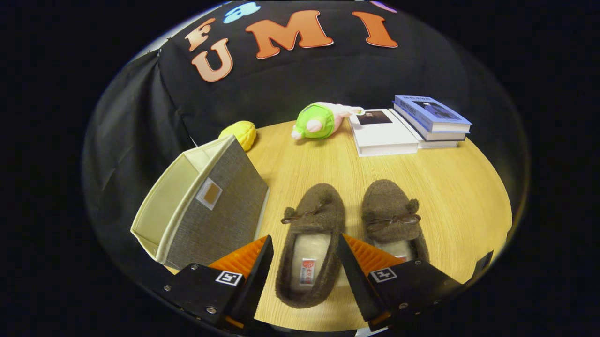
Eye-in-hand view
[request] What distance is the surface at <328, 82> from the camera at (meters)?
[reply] 0.554
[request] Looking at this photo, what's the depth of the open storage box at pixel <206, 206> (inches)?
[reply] 6.9
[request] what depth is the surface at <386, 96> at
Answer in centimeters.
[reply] 54.2
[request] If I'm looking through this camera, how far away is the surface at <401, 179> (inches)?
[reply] 11.0
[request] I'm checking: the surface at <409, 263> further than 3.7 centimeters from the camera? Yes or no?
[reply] yes
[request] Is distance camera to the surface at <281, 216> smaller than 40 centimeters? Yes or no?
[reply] yes
